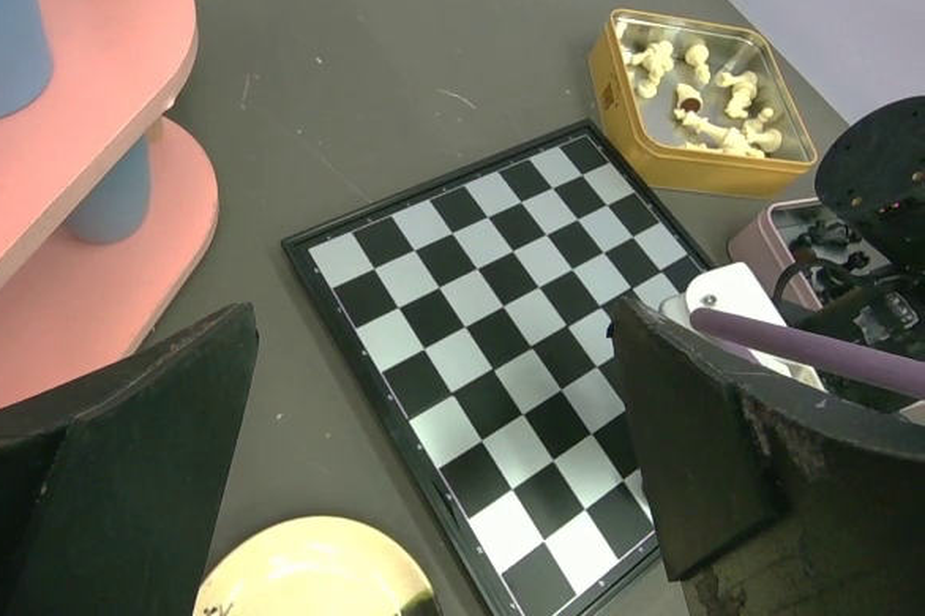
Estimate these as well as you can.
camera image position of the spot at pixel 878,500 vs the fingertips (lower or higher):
lower
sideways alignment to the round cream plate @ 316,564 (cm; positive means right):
-6.7
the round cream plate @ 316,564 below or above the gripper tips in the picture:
below
